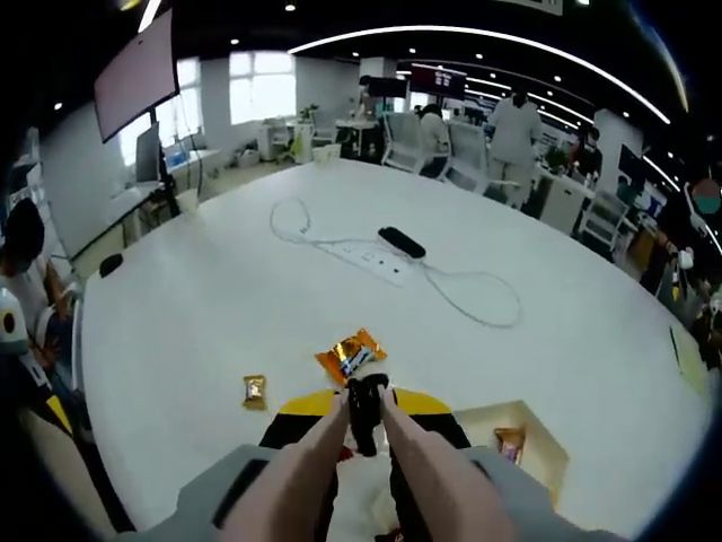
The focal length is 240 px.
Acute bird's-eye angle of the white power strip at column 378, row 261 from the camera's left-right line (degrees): 35°
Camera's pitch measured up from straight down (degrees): 50°
